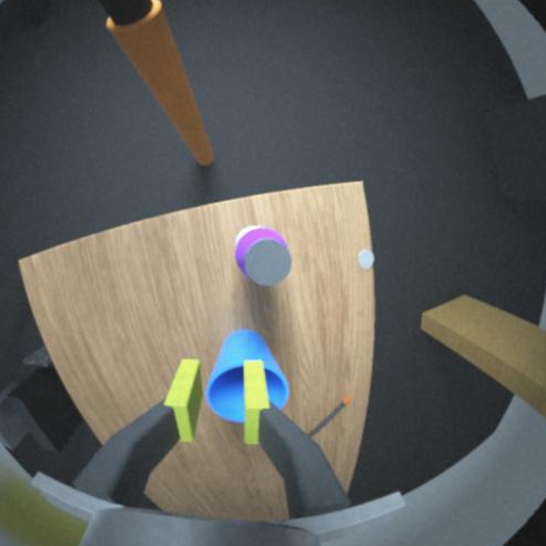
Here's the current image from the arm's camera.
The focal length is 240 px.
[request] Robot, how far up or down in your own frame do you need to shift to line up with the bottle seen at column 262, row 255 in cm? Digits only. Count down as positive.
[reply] -5.9
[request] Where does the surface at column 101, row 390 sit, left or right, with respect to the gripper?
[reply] left
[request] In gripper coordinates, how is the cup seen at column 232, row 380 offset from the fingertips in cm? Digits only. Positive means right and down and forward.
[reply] [+0.0, +10.4, +13.9]
